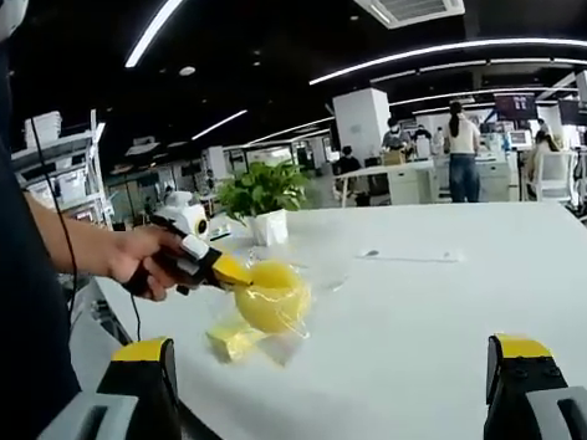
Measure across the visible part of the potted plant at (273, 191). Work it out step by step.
Real size ≈ 30.5 cm
Edges: (244, 223), (297, 167)
Apparent size = √((297 − 244)² + (223 − 167)²) = 77 px
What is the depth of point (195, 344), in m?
0.427
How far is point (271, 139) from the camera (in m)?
5.616
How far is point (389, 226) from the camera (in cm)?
100.6
